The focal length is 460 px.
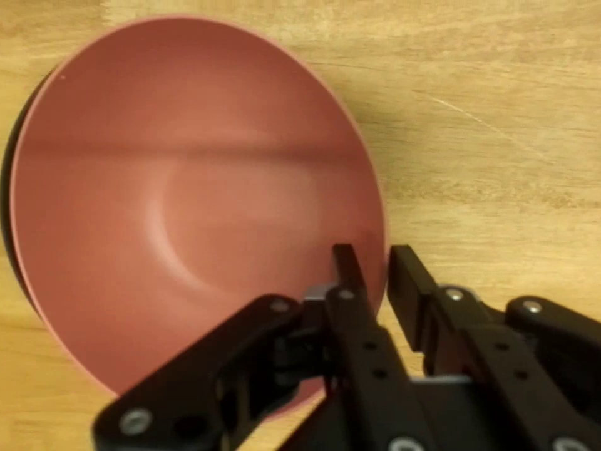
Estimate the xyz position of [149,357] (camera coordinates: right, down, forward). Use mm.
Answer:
(-77, 68, 232)

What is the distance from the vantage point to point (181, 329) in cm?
24.7

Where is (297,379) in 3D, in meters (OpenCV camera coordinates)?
(-0.001, 0.041, 0.123)

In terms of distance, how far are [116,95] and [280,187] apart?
9.0 centimetres

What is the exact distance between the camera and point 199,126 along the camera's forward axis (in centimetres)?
23.4

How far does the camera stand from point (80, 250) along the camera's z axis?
0.762 ft

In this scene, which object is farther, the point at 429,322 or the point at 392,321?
the point at 392,321

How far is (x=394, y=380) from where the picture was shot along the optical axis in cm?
8.6

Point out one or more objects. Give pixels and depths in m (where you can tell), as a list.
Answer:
- black bowl [5, 187]
- pink bowl [211, 187]: 0.249 m

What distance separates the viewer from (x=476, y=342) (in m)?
0.100

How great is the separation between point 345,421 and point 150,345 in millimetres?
177

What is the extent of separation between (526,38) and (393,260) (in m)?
0.159

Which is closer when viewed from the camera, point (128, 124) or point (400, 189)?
point (128, 124)

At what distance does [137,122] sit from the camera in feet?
0.744

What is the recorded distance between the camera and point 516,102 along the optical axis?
252mm

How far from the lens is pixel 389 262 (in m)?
0.176

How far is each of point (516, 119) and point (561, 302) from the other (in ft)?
0.365

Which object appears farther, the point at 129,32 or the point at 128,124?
the point at 128,124
